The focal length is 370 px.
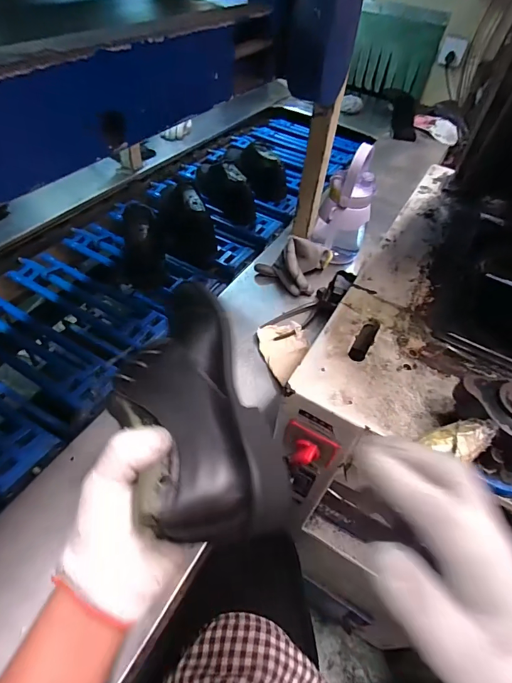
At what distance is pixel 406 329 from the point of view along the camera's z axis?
0.473 metres

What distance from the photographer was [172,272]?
0.788 meters

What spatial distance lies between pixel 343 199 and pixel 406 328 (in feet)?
1.113

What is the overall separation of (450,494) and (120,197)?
3.345 feet

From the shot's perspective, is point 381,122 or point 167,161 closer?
point 167,161

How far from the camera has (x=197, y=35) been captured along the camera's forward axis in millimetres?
357

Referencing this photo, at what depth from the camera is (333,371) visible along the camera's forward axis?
0.418 m

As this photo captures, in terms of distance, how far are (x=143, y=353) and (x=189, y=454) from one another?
0.333 ft

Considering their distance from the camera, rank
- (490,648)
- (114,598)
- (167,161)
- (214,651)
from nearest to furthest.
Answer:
(490,648) → (114,598) → (214,651) → (167,161)

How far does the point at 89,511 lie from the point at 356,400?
27.1cm

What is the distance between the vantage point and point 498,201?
0.746 m

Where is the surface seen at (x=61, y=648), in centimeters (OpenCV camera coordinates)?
(-12.4, 19.7, 23.4)

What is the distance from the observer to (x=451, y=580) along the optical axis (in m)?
0.193

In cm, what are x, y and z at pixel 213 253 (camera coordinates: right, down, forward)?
(-9.9, -20.5, 85.6)

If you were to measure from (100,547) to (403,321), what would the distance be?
41.5 centimetres

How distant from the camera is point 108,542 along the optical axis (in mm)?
236

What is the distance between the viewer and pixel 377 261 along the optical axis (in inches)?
22.33

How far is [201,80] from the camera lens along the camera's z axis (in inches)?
15.32

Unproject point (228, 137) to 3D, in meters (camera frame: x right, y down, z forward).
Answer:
(-0.099, -0.724, 1.298)

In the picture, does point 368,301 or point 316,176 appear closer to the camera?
point 368,301

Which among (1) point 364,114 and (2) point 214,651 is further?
(1) point 364,114

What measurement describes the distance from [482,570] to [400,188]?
3.752 ft

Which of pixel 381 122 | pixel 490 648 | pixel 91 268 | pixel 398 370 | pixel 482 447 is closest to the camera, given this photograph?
pixel 490 648
